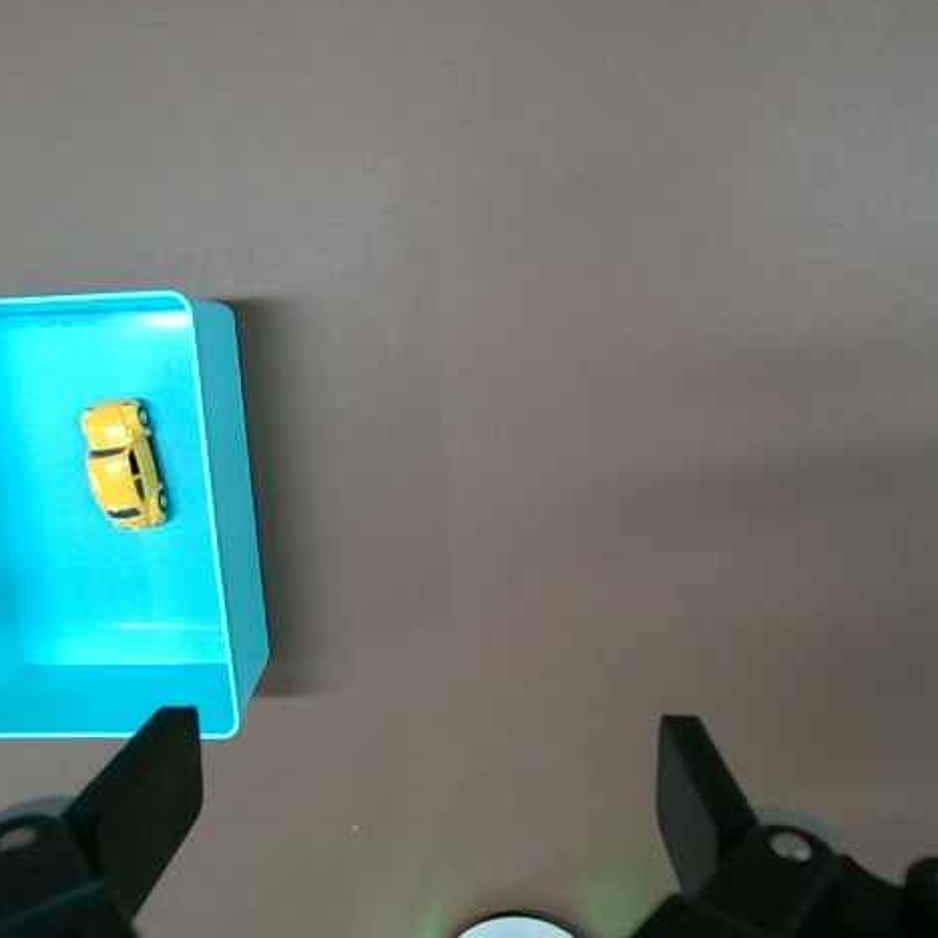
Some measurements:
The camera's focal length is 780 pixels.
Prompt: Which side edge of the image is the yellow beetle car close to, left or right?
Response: left

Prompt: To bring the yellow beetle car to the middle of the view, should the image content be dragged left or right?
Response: right

